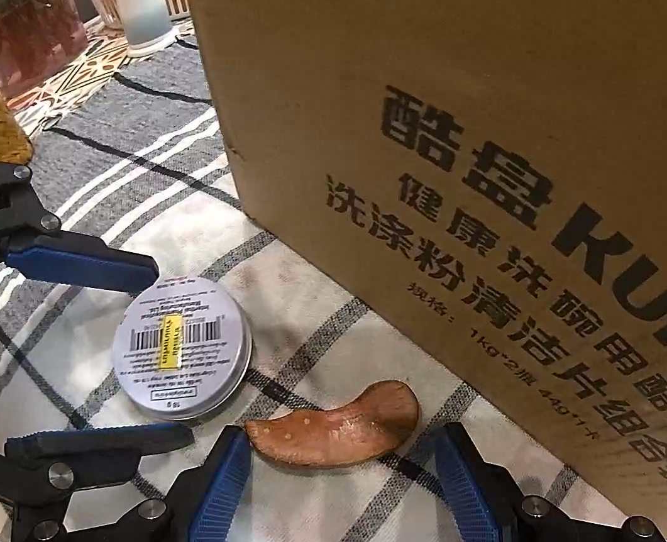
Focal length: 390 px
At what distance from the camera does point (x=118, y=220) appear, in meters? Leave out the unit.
0.171
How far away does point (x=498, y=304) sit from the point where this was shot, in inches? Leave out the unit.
3.3
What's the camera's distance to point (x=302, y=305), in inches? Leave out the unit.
5.7
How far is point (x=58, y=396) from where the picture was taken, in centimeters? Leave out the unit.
12.4
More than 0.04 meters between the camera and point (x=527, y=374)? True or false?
True
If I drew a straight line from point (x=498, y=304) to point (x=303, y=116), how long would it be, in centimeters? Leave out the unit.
6.3
